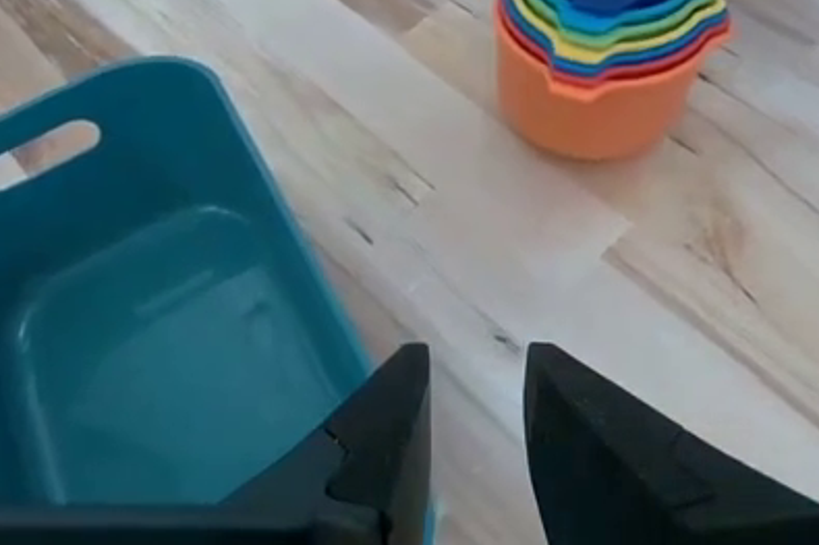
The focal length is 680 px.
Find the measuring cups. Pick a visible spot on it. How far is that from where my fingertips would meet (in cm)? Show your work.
Where the fingertips would meet: pixel (477, 375), depth ≈ 10.9 cm
Measuring cups: pixel (610, 38), depth ≈ 23.3 cm
Forward = object depth - fingertip depth = 23.3 - 10.9 = 12.4 cm
Right of the fingertips ≈ 5.8 cm
Down from the fingertips ≈ -9.6 cm
Total distance = sqrt(forward^2 + right^2 + down^2) = sqrt(12.4^2 + 5.8^2 + (-9.6)^2) = 16.7 cm
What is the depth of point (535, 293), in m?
0.269
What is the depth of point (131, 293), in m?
0.283
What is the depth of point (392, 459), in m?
0.068
